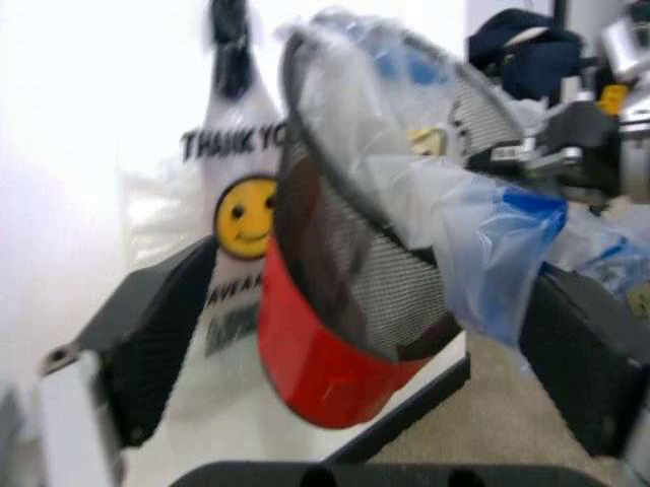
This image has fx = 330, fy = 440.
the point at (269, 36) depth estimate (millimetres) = 456
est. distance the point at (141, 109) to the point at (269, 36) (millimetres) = 185
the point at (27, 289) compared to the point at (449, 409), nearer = point at (27, 289)
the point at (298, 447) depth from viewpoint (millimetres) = 562
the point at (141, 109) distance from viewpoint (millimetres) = 383
